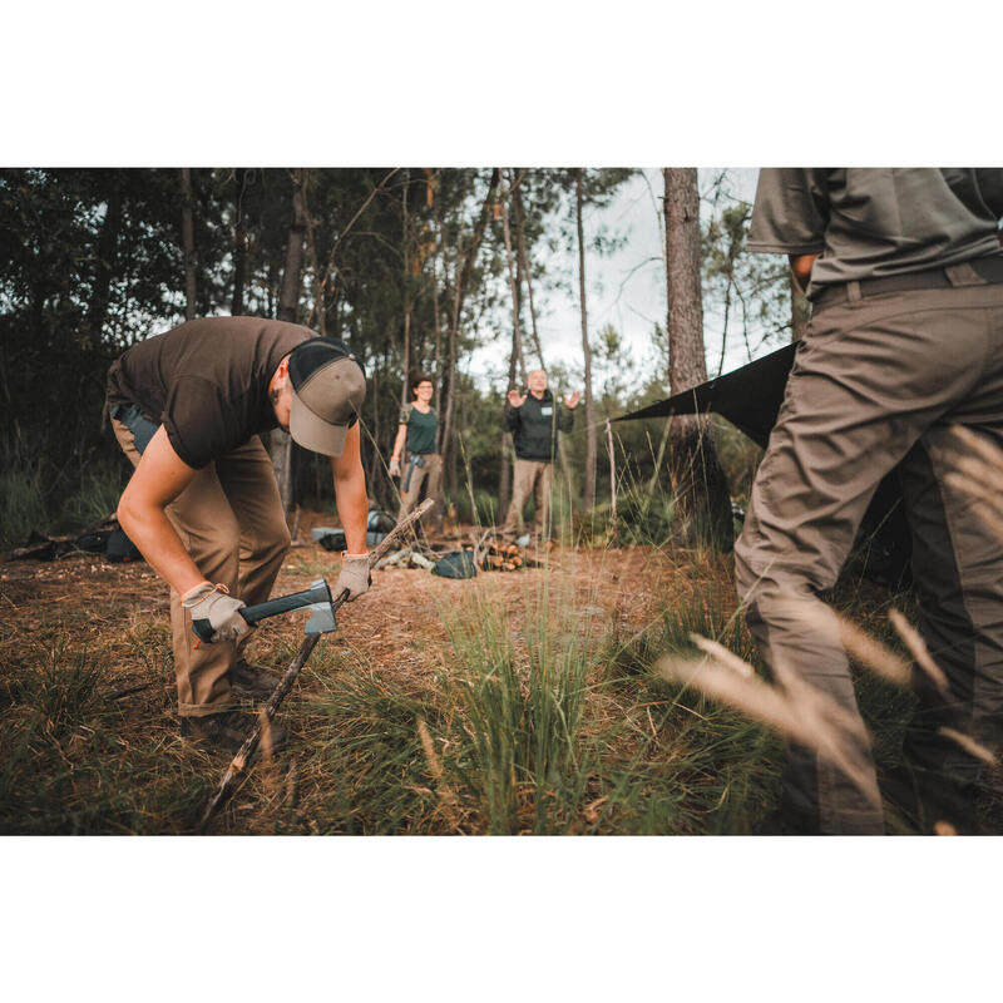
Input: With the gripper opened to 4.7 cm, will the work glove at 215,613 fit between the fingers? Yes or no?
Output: No.
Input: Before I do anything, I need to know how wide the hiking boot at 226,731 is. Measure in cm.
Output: 10.7 cm.
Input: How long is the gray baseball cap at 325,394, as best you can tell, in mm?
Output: 269 mm.
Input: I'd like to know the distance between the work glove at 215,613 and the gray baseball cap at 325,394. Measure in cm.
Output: 55.8 cm.
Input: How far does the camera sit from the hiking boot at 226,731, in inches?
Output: 70.9 in.
